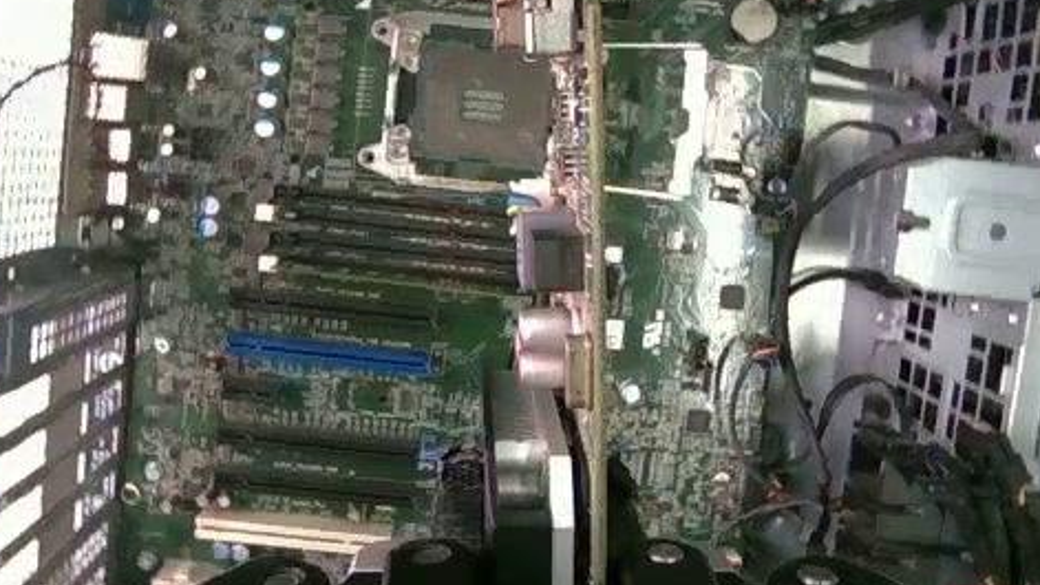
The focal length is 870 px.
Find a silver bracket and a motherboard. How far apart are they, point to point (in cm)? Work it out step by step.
Silver bracket: at (990, 230), depth ≈ 30.8 cm
Motherboard: at (347, 164), depth ≈ 38.1 cm
Difference across the image ≈ 24.3 cm
Depth difference = 38.1 - 30.8 = 7.3 cm
Total distance = sqrt(difference across the image^2 + depth difference^2) = sqrt(24.3^2 + 7.3^2) = 25.4 cm
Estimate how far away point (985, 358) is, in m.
0.34
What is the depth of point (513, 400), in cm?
13.5
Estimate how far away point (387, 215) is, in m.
0.38
